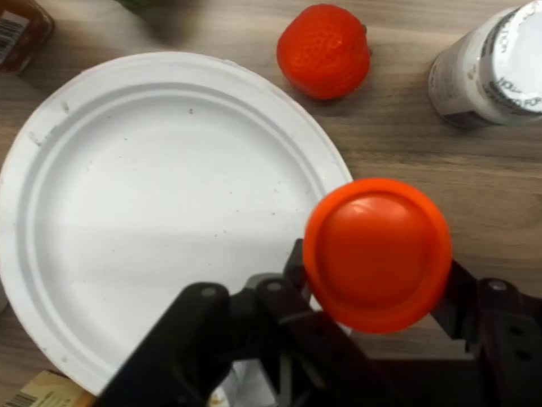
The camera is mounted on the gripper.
distance from point column 192, row 365 to the lid at column 376, row 255 is roughly 77 mm
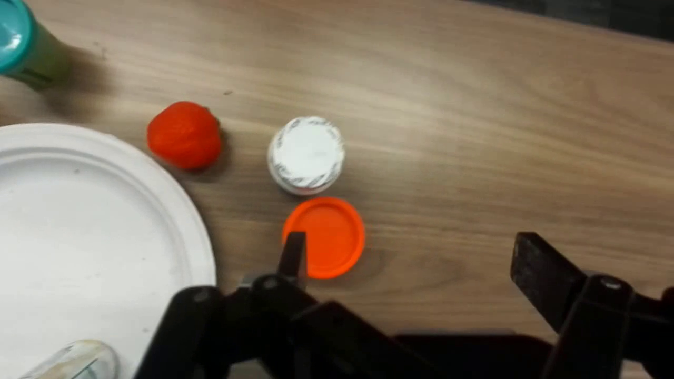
distance from the white pill bottle at column 307, row 155 to the plate at column 195, row 242 is roughly 111 mm
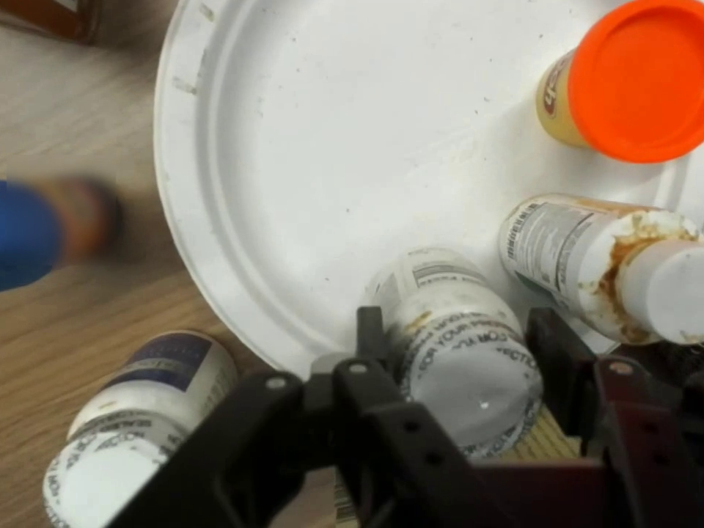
distance from the stained bottle at column 610, row 268 to point column 147, row 337 is roughly 180 mm
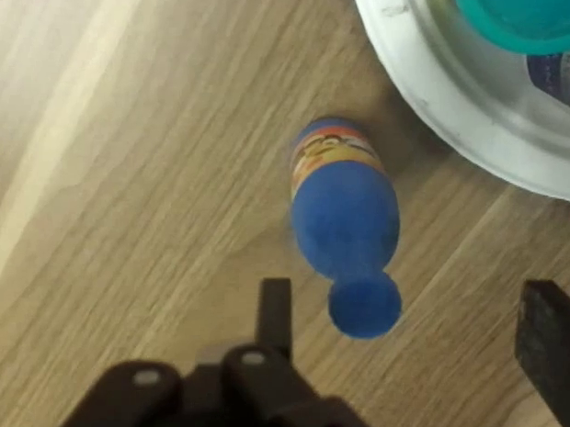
distance from point column 460, row 103 to point column 184, row 407 is roughly 152 mm
